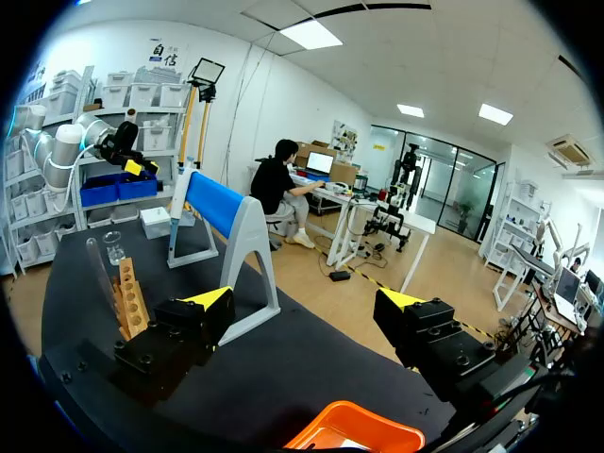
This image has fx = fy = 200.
> How far is the spot at pixel [307, 155] located from the grey tip box at [156, 222]? Answer in m.
Approximately 2.99 metres.
> Range to the grey tip box at [156, 222]? Answer in m.
Maybe 0.54 metres.
> How much extra distance from the camera does the spot at pixel [338, 150] have compared with the spot at pixel [384, 248]? Answer in m.
The spot at pixel [338, 150] sits 1.81 metres further back.
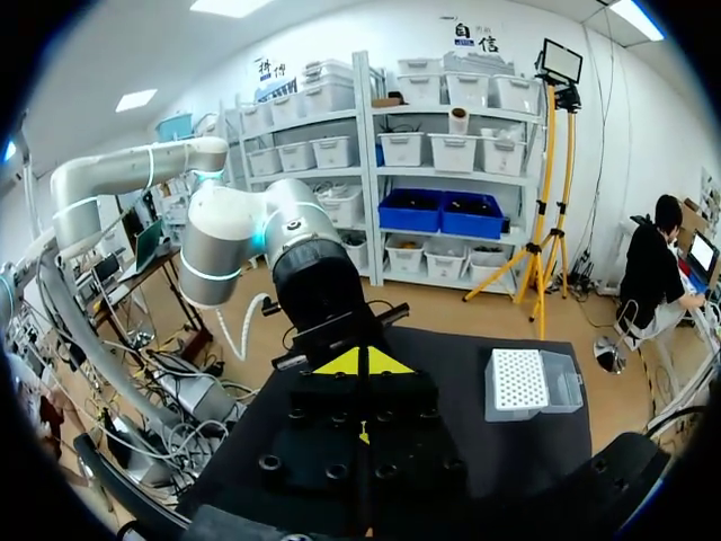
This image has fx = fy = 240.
> How far is the spot at pixel [168, 328] located from the spot at pixel [352, 248]? Answer in m.
Approximately 1.89 metres.
> Range to the spot at pixel [169, 287]? Answer in m.
Maybe 2.18 metres.
> How much extra distance from the camera does the spot at pixel [228, 98] have compared with the white tip box at [530, 383]? Answer in m.
The spot at pixel [228, 98] sits 1.76 metres further back.
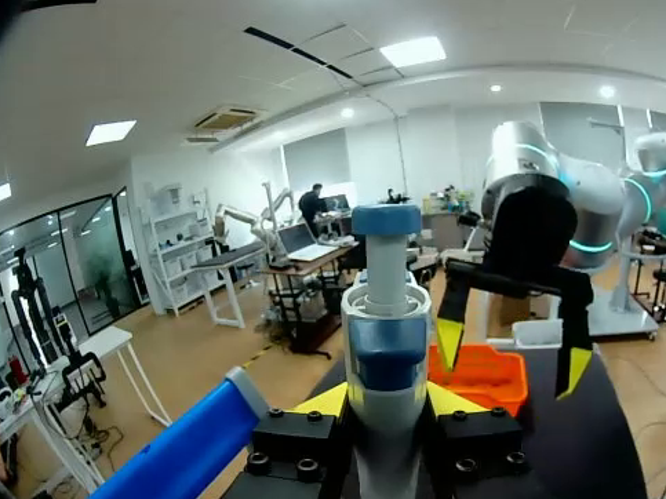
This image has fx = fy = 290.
> How far is the spot at pixel [357, 137] located from the spot at pixel [253, 199]? Answer in m.
Approximately 2.46 metres.
> Range to the spot at pixel [164, 385]? Answer in m.
Maybe 2.11 metres.
> How much extra distance from the camera does the spot at pixel [430, 247] have compared with the spot at pixel [323, 292]? Answer in m.
The spot at pixel [430, 247] sits 1.26 metres further back.
